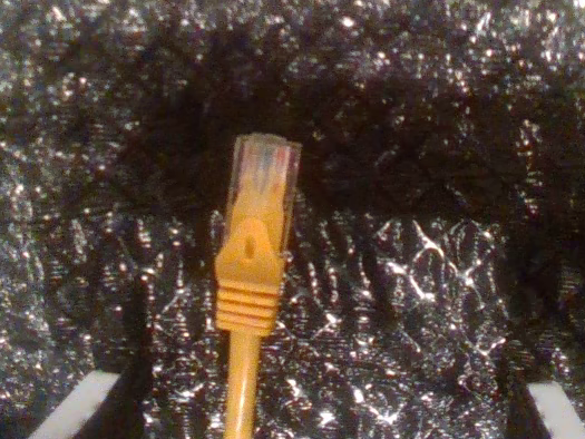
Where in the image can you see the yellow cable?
[249,324]

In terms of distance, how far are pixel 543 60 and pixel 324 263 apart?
0.180ft

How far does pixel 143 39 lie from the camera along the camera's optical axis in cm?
11.9

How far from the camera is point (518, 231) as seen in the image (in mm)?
130

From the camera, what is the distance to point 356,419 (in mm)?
145

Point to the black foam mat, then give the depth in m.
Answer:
[435, 291], 0.135 m

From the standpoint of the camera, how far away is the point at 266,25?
0.388ft

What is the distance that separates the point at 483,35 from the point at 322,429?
86mm

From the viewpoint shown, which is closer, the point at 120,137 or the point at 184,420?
the point at 120,137

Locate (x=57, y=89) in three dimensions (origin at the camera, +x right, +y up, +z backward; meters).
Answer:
(-0.041, 0.023, -0.122)

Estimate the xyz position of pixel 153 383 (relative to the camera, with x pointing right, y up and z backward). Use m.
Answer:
(-0.029, -0.034, -0.143)

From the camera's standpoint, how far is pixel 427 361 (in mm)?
140

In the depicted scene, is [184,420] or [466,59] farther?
[184,420]

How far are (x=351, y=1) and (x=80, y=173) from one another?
5.8 centimetres

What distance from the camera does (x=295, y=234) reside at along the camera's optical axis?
0.432 feet

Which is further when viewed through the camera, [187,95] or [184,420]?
[184,420]

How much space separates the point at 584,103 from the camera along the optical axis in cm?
12.2

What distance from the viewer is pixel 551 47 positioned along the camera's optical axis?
0.12m

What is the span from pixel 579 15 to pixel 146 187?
0.08 meters
